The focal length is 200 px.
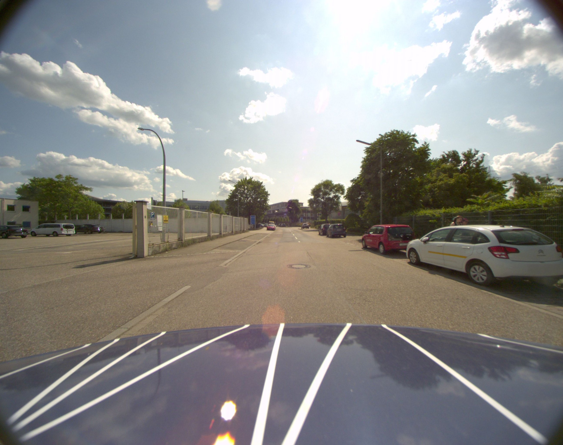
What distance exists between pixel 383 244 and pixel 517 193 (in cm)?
5854

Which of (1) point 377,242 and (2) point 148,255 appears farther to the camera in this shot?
(1) point 377,242

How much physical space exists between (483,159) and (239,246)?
27957 mm

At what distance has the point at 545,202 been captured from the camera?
6.78 m

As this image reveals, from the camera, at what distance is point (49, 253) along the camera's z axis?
11.6 metres

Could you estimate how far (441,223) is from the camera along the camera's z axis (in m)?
11.7

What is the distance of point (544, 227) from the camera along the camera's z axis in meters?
7.03

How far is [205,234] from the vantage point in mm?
15862

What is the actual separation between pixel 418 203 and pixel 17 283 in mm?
25466

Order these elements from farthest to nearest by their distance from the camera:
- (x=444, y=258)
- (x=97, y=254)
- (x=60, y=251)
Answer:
1. (x=60, y=251)
2. (x=97, y=254)
3. (x=444, y=258)

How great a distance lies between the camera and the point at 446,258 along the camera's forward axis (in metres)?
5.99

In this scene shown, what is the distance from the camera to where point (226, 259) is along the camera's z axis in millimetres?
9655

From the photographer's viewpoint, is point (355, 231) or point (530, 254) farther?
point (355, 231)

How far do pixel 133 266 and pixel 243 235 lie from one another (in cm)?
1661

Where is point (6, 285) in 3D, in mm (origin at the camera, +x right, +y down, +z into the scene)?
(-7615, 1679, 5449)

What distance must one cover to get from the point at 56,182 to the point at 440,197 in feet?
210

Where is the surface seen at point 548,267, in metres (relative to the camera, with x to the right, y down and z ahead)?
(5.90, 0.95, 4.38)

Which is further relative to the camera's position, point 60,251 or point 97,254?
point 60,251

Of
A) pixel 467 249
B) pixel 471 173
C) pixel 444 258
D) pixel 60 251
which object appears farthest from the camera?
pixel 471 173

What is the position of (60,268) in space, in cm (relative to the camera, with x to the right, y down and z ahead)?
(-842, 166, 750)

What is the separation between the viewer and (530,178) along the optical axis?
43.8 m

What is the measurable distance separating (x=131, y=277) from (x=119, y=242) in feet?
53.4

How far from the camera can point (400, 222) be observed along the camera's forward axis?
18.6m
